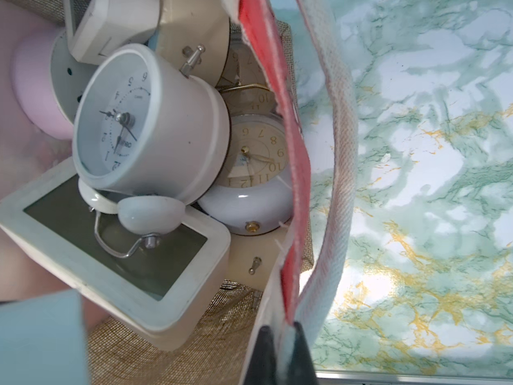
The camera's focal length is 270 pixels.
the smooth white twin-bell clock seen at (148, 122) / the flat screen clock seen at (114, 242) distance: 3.0 inches
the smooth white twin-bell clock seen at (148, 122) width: 3.6 inches
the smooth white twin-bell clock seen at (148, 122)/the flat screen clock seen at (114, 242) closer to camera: the smooth white twin-bell clock
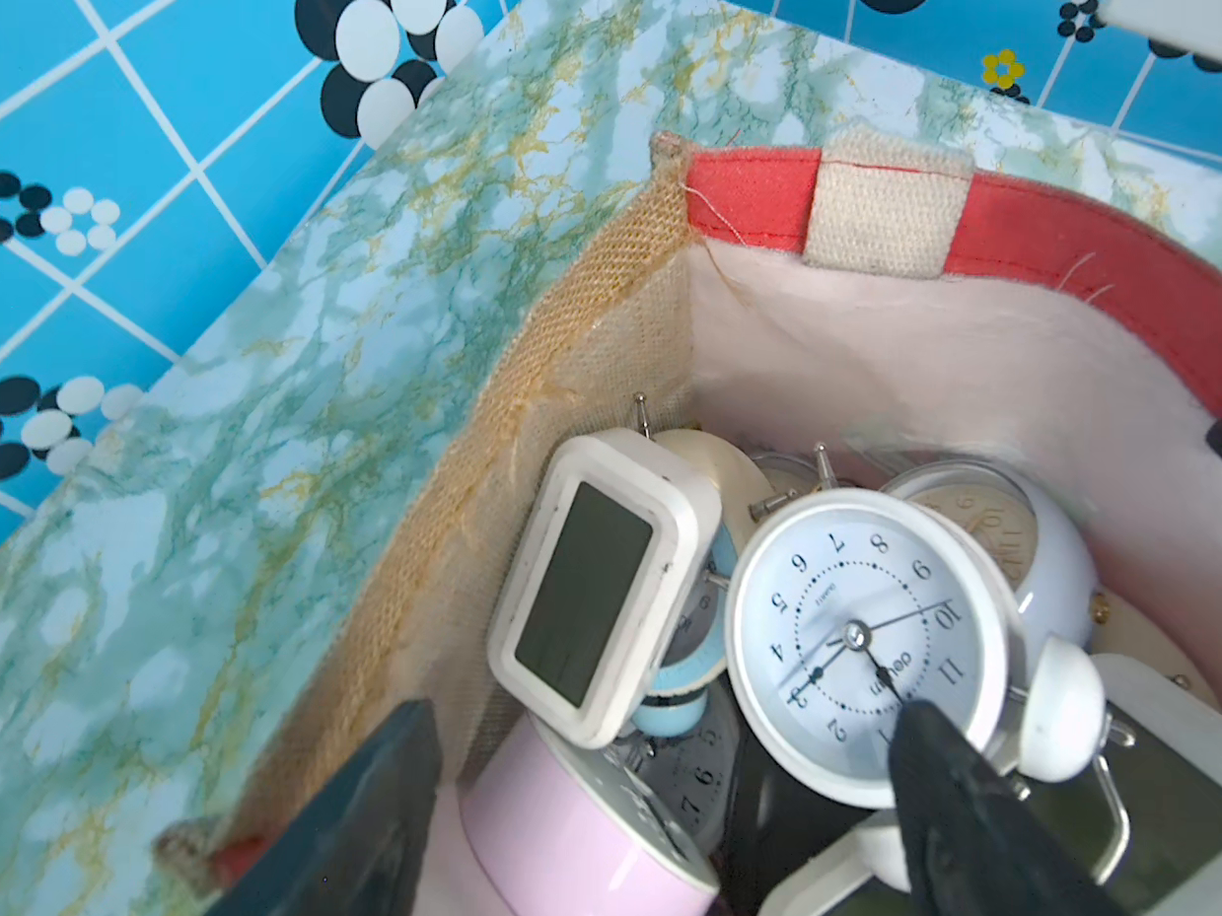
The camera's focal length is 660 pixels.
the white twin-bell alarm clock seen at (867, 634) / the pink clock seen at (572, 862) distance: 4.3 inches
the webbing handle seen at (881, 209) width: 1.6 inches
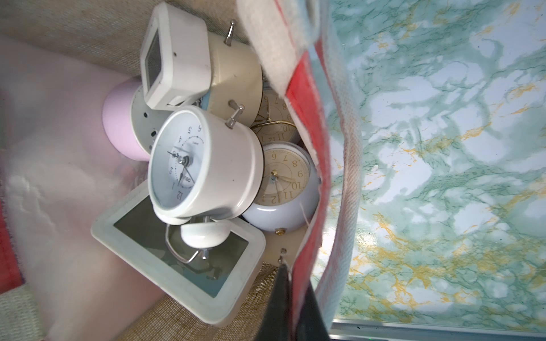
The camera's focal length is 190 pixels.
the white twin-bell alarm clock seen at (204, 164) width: 3.6 inches
